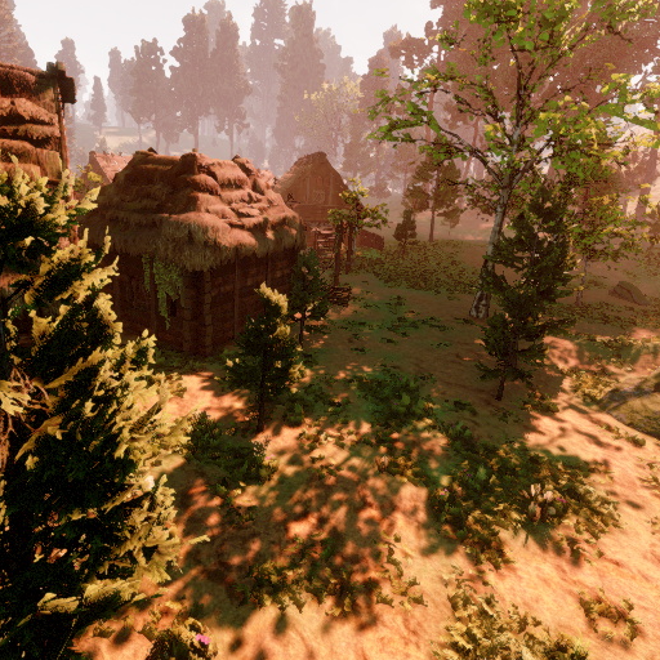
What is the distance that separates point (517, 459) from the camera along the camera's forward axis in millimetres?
10327

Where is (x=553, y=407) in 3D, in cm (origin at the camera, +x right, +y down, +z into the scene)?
(645, 221, 1259)

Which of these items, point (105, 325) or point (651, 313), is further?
point (651, 313)

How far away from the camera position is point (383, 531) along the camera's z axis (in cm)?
794

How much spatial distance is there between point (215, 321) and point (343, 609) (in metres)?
9.95

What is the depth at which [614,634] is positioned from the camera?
6.48m

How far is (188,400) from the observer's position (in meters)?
11.3

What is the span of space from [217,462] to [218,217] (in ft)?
26.2

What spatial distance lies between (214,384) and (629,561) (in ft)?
32.8

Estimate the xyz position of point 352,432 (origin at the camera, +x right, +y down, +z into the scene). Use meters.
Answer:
(0.53, 2.55, 10.70)

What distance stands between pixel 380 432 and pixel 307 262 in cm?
618

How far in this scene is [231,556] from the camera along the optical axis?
280 inches

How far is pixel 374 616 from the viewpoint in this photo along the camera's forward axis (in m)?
6.45

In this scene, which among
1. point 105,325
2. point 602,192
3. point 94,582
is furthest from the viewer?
point 602,192

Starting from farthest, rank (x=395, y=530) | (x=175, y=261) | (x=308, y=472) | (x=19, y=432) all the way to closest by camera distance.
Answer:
(x=175, y=261) > (x=308, y=472) > (x=395, y=530) > (x=19, y=432)

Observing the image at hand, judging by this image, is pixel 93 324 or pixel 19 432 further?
pixel 93 324

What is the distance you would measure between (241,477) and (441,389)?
23.7 feet

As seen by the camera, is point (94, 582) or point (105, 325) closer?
point (94, 582)

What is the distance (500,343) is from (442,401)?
2397 millimetres

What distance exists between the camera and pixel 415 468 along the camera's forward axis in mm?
9598

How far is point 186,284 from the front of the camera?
12863 millimetres

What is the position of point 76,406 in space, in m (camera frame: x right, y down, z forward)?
(-2.11, 0.63, 3.36)

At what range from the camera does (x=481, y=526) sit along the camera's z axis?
821 cm
